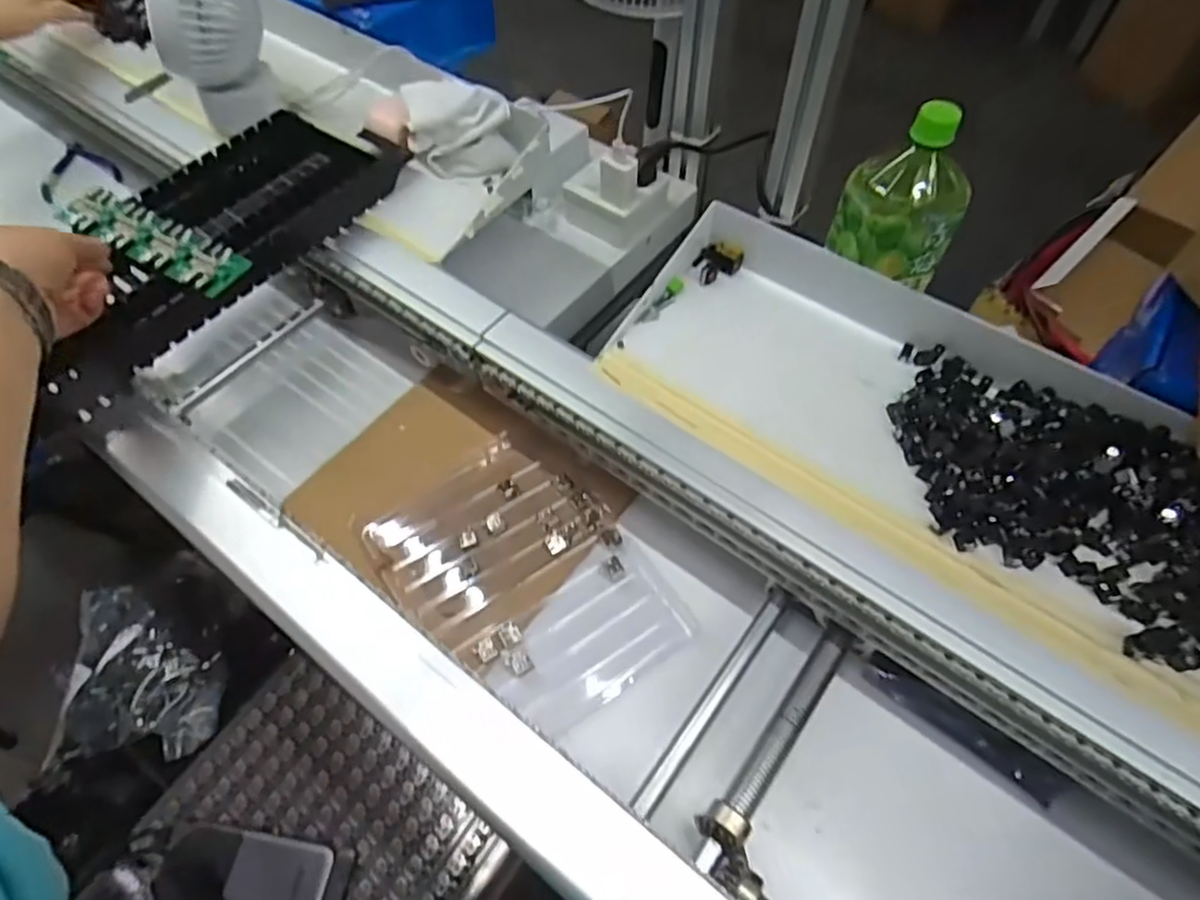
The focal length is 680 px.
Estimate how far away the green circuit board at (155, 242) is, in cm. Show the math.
Opposite edges: (73, 200), (235, 281)
Physical size ≈ 14.3 cm
Apparent size = √((235 − 73)² + (281 − 200)²) = 181 px
Distance from the camera = focal length × physical size / apparent size = 680 × 14.3 / 181 = 53.7 cm
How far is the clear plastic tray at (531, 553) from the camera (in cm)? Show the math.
Opposite edges: (443, 482), (616, 697)
Physical size ≈ 21.8 cm
Apparent size = √((616 − 443)² + (697 − 482)²) = 276 px
Distance from the camera = focal length × physical size / apparent size = 680 × 21.8 / 276 = 53.7 cm
